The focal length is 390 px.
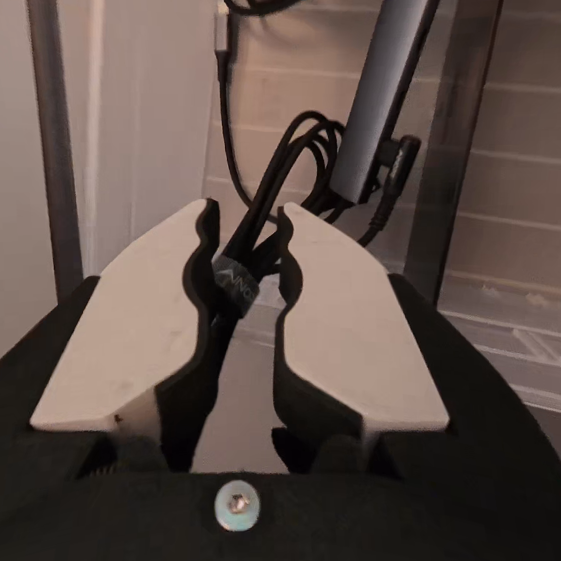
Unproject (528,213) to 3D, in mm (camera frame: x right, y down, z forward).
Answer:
(135, -39, 223)

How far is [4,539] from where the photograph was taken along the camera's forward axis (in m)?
0.05

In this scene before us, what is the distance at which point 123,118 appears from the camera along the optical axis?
0.507ft

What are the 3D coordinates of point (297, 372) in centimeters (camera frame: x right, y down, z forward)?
(0.3, 1.6, 7.4)

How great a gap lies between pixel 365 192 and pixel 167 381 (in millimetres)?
120

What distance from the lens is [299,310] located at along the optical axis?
0.09 m

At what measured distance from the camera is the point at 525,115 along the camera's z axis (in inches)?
8.24

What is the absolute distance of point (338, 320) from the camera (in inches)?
3.33

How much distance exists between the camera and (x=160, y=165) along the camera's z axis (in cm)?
18.8

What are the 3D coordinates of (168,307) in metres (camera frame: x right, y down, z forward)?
(-0.025, 0.005, 0.085)

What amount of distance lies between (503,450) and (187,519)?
1.87 inches

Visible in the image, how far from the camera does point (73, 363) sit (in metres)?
0.07

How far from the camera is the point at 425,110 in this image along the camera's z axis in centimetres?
21.5

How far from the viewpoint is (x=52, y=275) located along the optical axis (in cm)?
28.2
